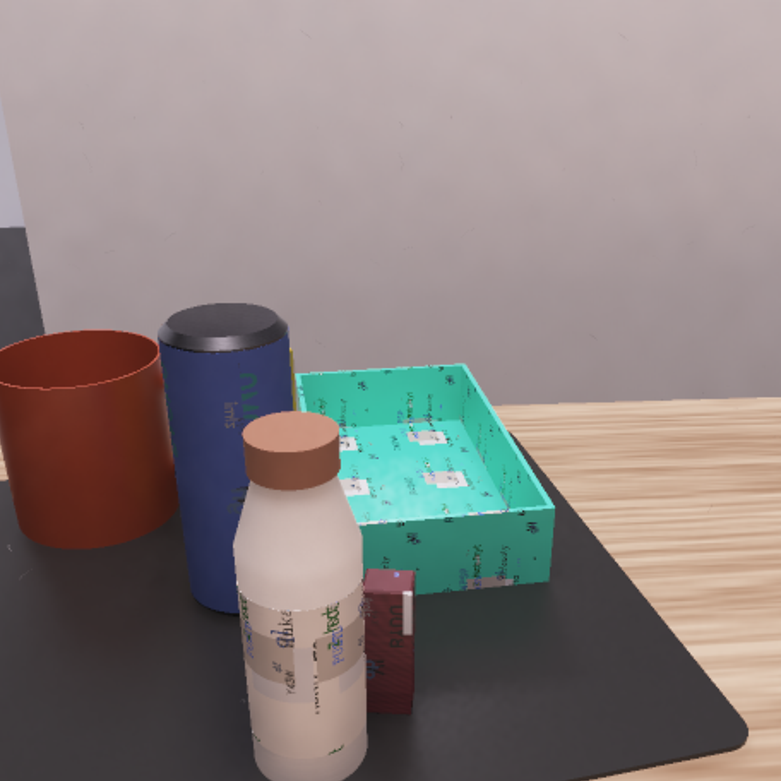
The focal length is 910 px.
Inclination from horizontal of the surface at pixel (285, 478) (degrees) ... 90
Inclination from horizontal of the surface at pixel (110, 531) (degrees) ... 90
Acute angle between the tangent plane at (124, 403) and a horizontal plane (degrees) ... 90
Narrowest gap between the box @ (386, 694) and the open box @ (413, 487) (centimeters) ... 6
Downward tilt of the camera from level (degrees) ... 23
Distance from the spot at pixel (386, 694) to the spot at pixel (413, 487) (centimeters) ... 18
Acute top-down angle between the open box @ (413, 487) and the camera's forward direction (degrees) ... 9
